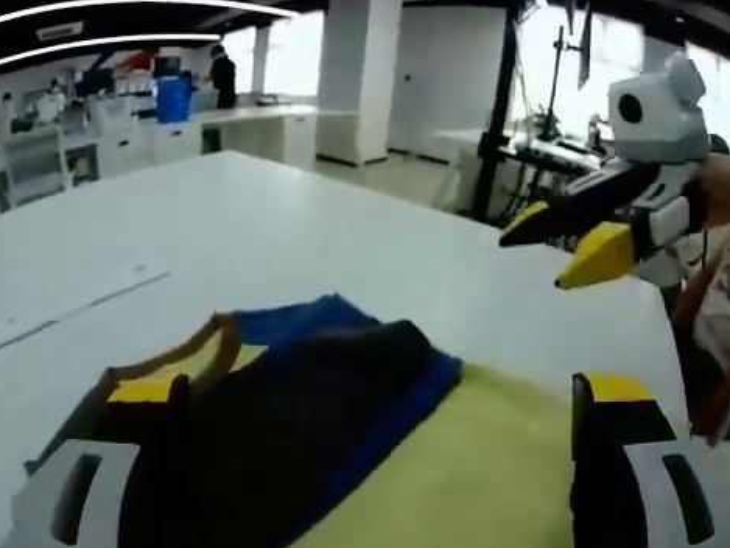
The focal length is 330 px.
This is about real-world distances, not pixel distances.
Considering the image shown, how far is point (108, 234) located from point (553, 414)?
608 millimetres

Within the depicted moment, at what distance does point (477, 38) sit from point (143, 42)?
19.924 feet

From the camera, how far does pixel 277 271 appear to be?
0.37 metres

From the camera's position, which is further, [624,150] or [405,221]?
[405,221]

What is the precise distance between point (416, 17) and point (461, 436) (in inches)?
210.19

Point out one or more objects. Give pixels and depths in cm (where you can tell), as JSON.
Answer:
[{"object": "folded garment", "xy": [319, 418], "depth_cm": 20.8}, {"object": "pale yellow template sheet", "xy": [444, 528]}, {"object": "thin white strip", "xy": [69, 307]}, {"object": "white table", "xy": [304, 214], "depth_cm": 53.0}]

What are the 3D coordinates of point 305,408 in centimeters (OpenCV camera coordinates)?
(-4.1, 9.4, 21.3)

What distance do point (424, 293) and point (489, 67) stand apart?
4.57 metres

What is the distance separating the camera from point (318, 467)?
6.93 inches

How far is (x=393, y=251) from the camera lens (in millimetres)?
439

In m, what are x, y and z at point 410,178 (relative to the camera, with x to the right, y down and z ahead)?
(0.530, -1.122, 3.752)

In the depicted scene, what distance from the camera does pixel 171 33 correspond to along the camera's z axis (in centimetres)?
426.6

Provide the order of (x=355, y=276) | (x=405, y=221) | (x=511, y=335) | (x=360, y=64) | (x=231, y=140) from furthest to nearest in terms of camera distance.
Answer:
(x=360, y=64) → (x=231, y=140) → (x=405, y=221) → (x=355, y=276) → (x=511, y=335)

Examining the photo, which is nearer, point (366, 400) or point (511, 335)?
point (366, 400)

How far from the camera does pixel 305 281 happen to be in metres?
0.36

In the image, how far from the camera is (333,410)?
21.5 cm

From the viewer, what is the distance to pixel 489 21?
3.31 m

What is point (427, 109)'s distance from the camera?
431.3cm
